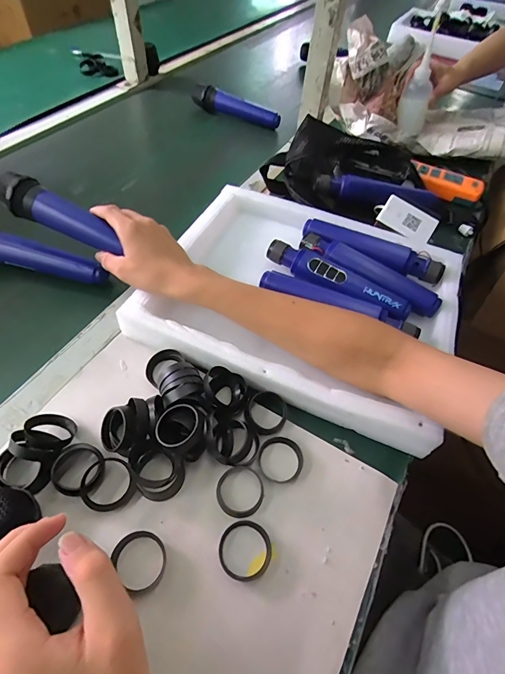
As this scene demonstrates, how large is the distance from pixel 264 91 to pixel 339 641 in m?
1.221

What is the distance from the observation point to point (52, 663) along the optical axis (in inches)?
6.69

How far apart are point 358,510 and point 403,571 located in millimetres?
169

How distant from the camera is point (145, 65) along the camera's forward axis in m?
0.862

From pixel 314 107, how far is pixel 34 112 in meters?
0.594

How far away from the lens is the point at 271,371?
0.363 m

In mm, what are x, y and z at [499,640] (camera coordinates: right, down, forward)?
(185, 227, 268)

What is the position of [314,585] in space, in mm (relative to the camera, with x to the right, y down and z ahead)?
(51, 206, 296)

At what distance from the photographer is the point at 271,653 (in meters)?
0.269

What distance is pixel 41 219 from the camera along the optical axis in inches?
16.86

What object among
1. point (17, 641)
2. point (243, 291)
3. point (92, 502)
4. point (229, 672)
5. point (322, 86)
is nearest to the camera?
point (17, 641)

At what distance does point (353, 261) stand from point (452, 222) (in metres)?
0.257

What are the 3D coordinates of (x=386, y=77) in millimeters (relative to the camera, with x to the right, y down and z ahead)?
(263, -511, 704)

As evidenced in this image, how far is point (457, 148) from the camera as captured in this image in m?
0.695

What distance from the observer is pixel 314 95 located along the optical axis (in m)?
0.698

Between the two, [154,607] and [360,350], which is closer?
[154,607]

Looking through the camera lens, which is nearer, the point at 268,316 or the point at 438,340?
the point at 268,316

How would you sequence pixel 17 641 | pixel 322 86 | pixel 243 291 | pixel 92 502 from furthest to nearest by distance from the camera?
1. pixel 322 86
2. pixel 243 291
3. pixel 92 502
4. pixel 17 641

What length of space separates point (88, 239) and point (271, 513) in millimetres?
362

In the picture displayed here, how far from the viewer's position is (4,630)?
17.2 centimetres

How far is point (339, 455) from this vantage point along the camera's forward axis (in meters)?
0.361

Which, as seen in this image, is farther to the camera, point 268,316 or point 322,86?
point 322,86

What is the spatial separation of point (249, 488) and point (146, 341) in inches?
7.69
